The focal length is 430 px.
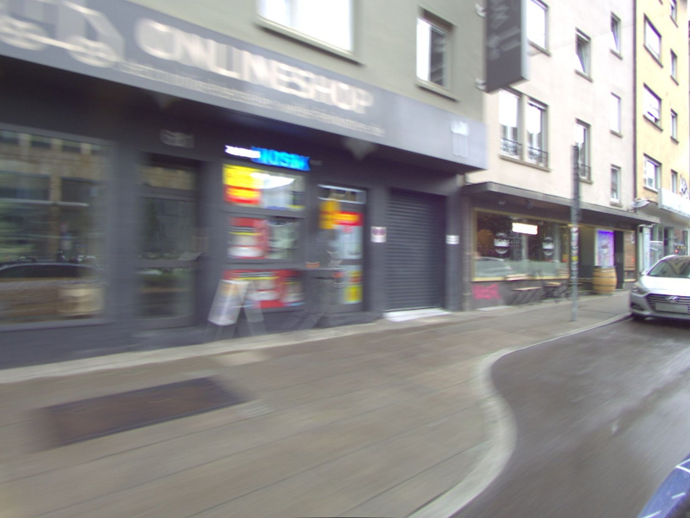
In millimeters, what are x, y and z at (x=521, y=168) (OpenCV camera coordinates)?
(4980, -2445, 12022)

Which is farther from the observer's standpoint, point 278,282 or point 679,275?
point 679,275

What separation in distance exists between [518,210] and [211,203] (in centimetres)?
868

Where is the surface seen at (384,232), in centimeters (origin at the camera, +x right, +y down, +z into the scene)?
(80, -51, 873)

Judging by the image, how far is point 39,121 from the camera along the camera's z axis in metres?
5.25

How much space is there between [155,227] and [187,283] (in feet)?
9.06

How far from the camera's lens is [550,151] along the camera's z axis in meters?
13.0

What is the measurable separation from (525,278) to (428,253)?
3813mm

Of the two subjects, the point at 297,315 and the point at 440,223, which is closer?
the point at 297,315

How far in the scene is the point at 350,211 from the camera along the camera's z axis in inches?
336

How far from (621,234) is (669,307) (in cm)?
883

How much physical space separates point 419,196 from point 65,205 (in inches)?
285

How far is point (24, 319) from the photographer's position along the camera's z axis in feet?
17.2

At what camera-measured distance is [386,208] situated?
877 centimetres

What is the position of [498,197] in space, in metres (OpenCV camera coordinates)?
(3.97, -1.52, 11.03)

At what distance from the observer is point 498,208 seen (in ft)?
36.4

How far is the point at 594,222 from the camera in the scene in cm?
1453

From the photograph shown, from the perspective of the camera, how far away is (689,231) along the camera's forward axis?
76.2 feet

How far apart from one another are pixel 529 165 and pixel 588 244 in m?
4.90

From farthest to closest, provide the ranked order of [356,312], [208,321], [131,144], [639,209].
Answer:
1. [639,209]
2. [356,312]
3. [208,321]
4. [131,144]

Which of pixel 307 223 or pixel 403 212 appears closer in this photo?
pixel 307 223

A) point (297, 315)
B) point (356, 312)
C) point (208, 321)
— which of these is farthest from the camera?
point (356, 312)

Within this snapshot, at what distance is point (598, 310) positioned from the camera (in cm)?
1035
